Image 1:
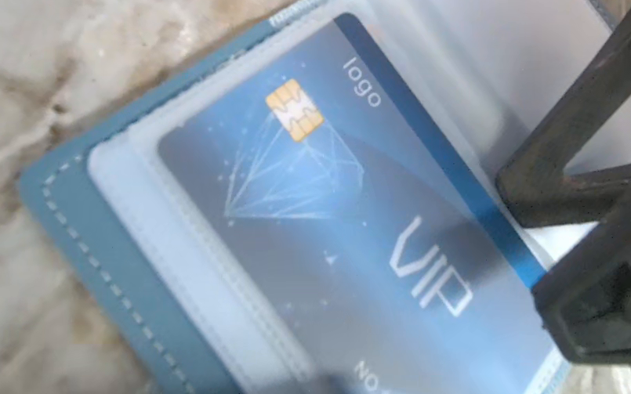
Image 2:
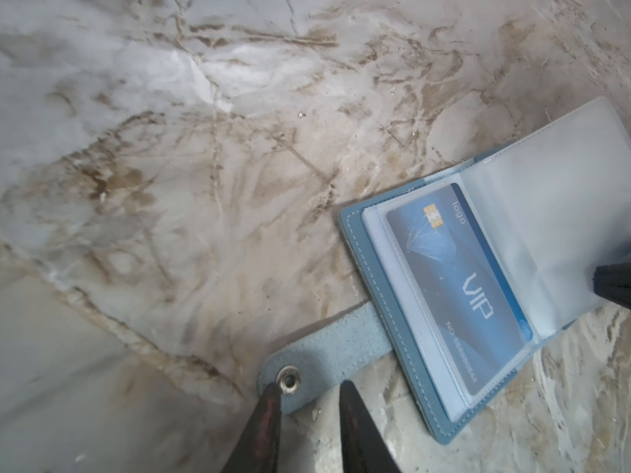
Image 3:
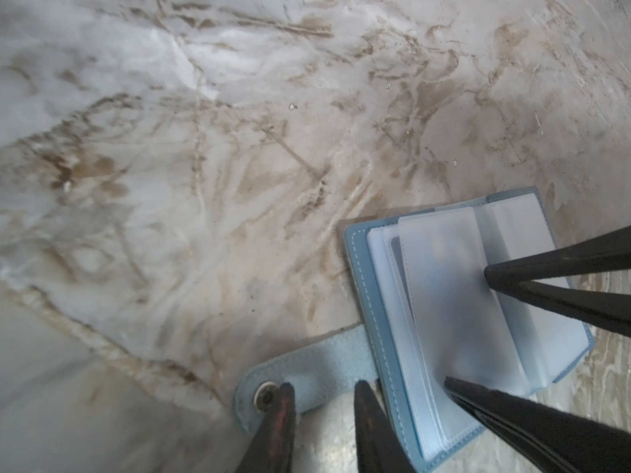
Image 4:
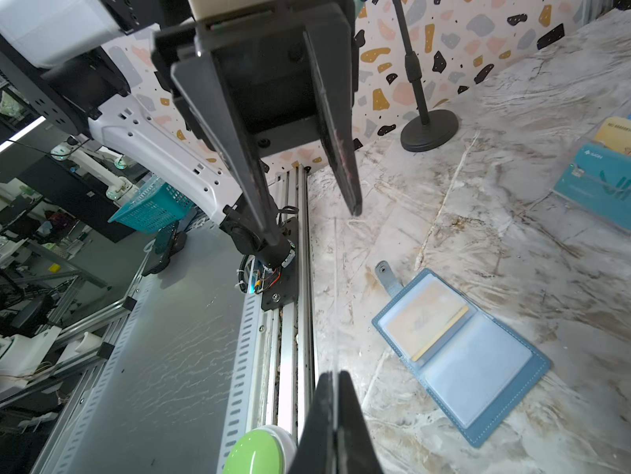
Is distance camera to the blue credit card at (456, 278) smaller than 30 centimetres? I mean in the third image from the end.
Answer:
yes
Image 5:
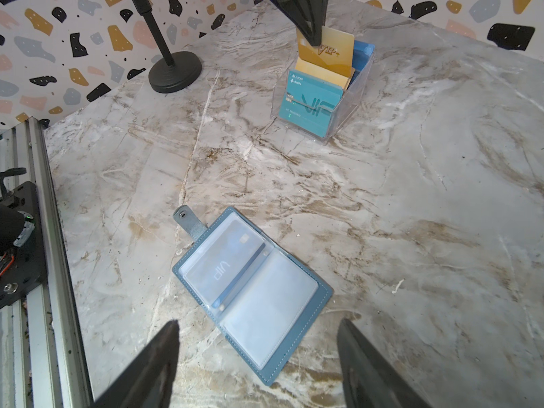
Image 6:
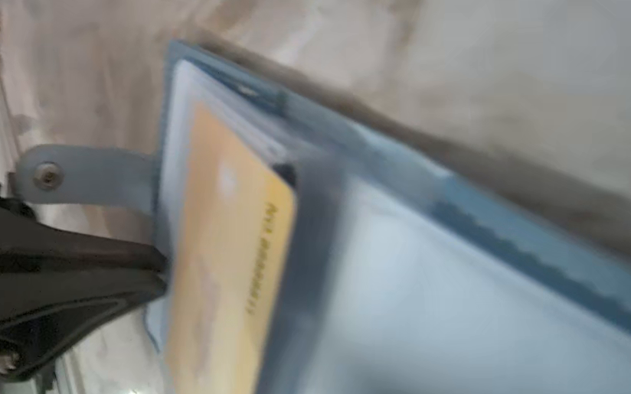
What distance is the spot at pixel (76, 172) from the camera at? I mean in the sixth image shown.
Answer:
Around 16.3 centimetres.
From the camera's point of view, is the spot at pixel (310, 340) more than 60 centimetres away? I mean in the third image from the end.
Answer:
no
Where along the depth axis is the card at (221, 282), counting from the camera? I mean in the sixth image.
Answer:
Close to 12.7 centimetres.
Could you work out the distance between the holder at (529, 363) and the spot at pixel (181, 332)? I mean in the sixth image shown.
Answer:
Straight line: 10.0 centimetres.
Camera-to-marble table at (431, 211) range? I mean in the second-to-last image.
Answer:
It's 27.0 centimetres away.
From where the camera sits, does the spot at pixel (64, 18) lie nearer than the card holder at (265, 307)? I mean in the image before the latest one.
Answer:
no
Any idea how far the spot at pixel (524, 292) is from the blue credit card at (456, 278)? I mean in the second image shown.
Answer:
The distance is about 4.3 centimetres.
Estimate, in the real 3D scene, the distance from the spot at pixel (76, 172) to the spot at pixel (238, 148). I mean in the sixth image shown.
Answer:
roughly 7.7 centimetres
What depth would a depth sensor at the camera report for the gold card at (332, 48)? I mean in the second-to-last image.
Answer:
Close to 29.6 centimetres.
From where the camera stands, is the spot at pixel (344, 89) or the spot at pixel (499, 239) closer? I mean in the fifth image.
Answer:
It's the spot at pixel (499, 239).
